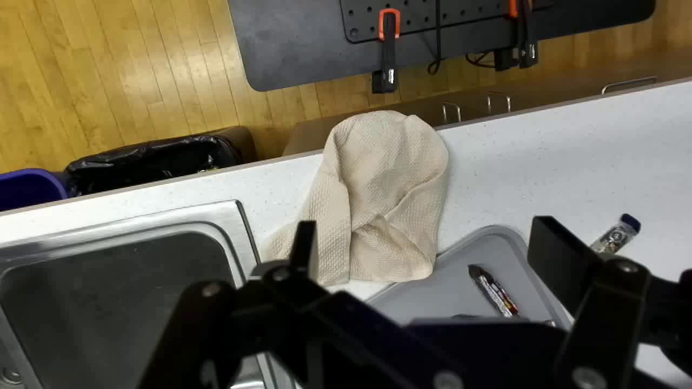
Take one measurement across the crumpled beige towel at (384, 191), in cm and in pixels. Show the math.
Physical size ≈ 29.1 cm
Opposite edges: (336, 285), (422, 120)
Size in the image = √((422 − 336)² + (285 − 120)²) = 186 px
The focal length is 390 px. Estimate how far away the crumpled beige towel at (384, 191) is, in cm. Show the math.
Distance = focal length × physical size ÷ size in the image = 390 × 29.1 ÷ 186 = 61.0 cm
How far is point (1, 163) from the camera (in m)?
1.382
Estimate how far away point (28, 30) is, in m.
1.265
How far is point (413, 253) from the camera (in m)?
0.611
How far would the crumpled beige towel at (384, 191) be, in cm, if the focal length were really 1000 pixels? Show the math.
Distance = focal length × physical size ÷ size in the image = 1000 × 29.1 ÷ 186 = 156.5 cm
